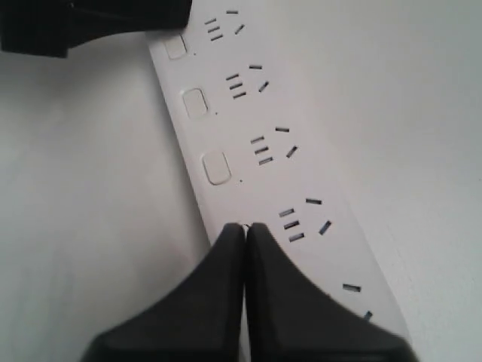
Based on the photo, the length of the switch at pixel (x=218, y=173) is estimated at 0.018 m.
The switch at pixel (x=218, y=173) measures 0.012 m across.
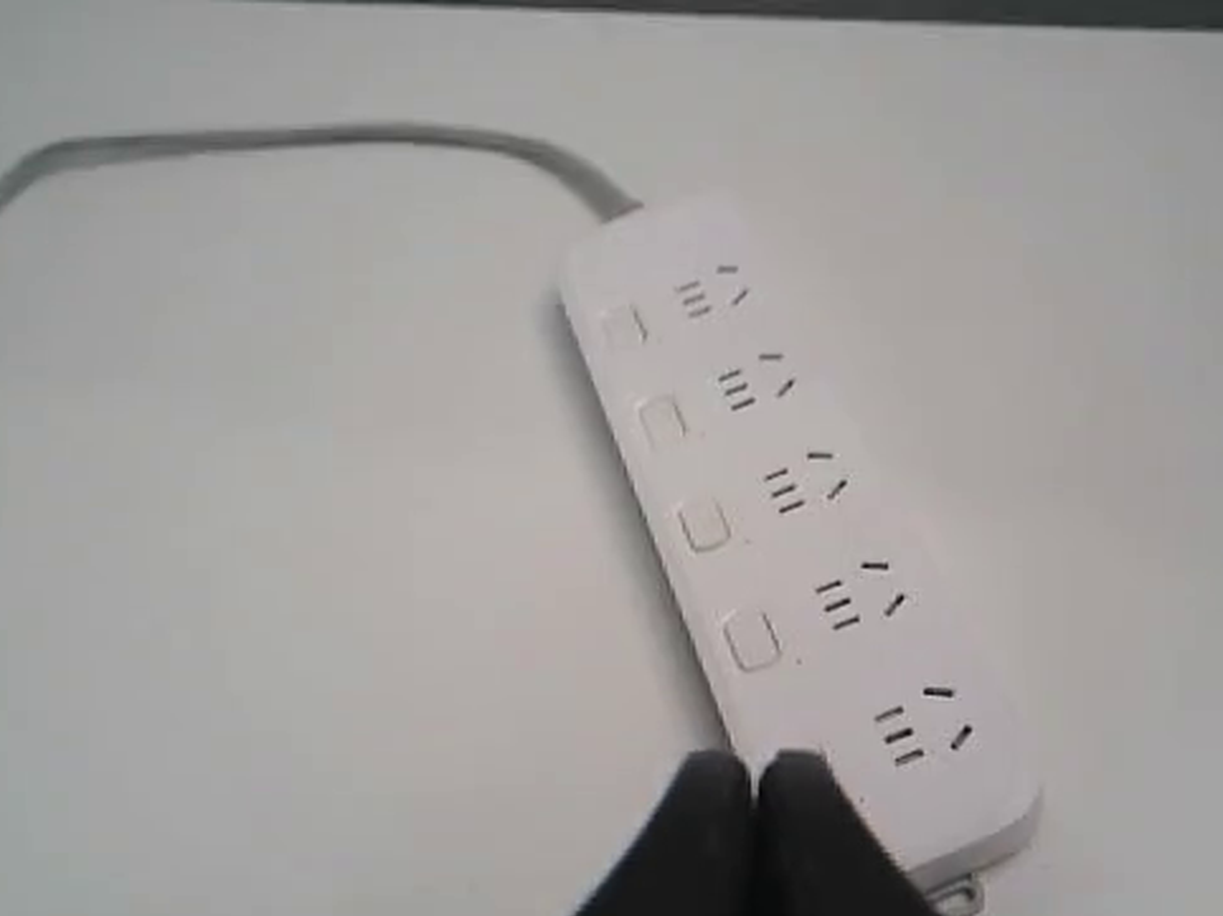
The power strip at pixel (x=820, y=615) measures 0.066 m across.
